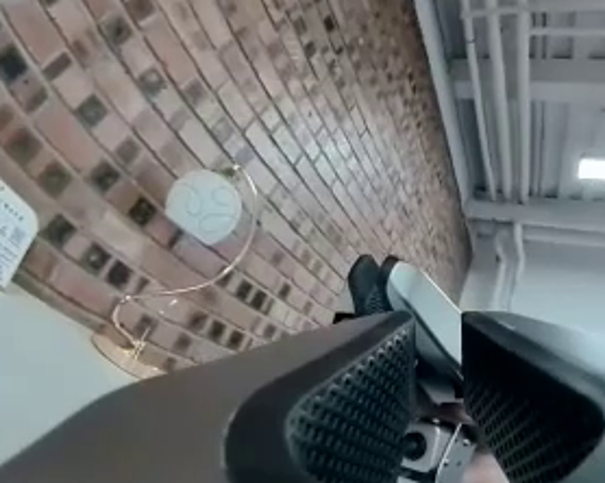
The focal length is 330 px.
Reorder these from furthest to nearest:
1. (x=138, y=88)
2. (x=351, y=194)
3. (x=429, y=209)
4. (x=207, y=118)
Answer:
(x=429, y=209) > (x=351, y=194) > (x=207, y=118) > (x=138, y=88)

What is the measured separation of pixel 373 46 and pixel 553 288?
2.339 m

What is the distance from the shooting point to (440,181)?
1.821 meters

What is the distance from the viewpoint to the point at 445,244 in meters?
2.137

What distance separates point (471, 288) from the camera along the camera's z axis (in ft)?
8.587

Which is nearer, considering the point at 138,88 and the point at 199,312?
the point at 138,88

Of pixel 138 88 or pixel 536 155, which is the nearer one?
pixel 138 88

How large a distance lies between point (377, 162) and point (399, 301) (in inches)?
43.38

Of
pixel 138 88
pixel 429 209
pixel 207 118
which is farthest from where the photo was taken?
pixel 429 209

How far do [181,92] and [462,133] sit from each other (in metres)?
1.741

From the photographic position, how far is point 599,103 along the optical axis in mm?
1125

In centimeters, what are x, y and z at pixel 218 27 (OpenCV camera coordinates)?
(-21.1, -43.3, 64.2)

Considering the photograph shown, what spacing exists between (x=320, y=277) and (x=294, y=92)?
57.7cm

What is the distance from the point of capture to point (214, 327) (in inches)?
32.83

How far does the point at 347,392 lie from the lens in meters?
0.086

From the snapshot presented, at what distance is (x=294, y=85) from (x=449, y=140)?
1215mm

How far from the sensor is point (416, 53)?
4.180 ft

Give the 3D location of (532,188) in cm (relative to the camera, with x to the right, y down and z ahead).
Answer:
(173.2, -33.9, 209.8)

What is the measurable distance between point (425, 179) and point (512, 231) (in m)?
1.129

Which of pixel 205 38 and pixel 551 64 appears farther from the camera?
pixel 551 64

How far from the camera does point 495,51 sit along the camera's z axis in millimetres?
1131

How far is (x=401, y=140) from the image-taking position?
1.335m

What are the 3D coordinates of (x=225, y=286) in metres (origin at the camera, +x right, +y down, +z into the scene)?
(-0.179, 0.104, 0.832)
